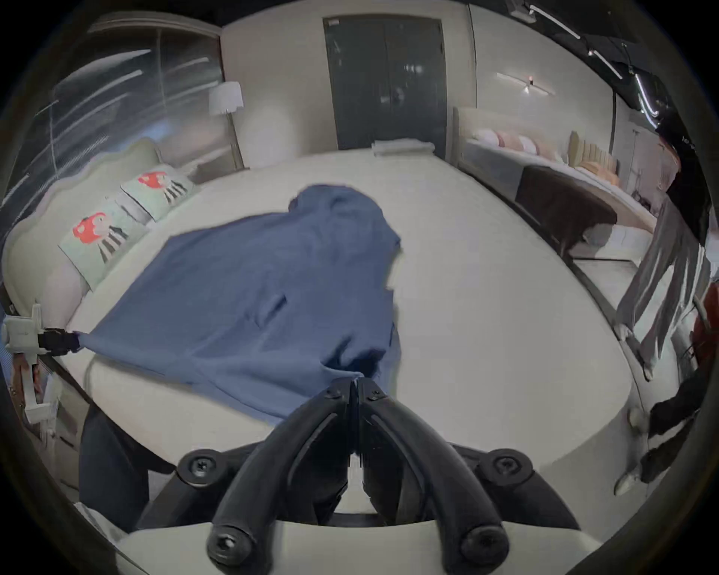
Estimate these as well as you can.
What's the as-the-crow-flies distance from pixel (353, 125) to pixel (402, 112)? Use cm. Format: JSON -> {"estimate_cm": 65}
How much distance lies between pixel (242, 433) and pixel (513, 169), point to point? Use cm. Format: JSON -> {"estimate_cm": 211}
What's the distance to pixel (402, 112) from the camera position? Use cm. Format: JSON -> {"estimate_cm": 205}
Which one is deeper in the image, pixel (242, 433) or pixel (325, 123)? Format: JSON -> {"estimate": "pixel (325, 123)"}
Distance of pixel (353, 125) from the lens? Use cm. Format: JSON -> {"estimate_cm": 218}
